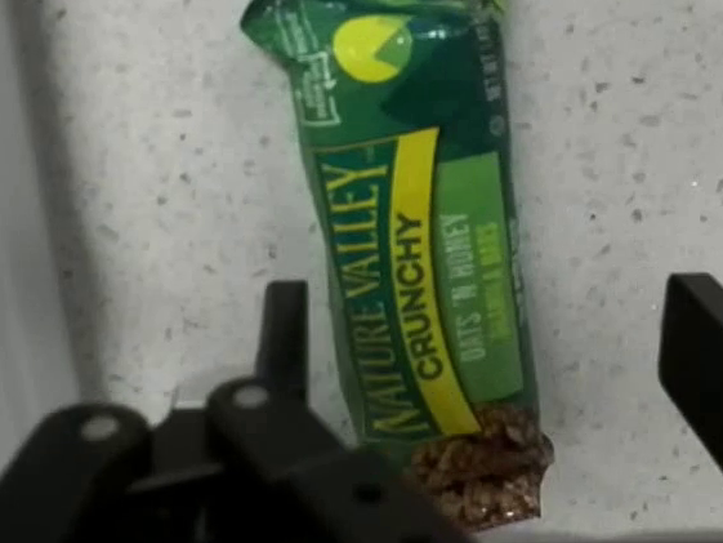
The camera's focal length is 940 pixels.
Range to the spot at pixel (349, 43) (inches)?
The distance from the camera to the spot at pixel (349, 43) is 6.5 in.
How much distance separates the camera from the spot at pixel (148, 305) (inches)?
In this image, the depth of the spot at pixel (148, 305) is roughly 8.1 in.
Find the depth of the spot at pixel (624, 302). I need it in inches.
The spot at pixel (624, 302) has a depth from the camera of 8.7 in.
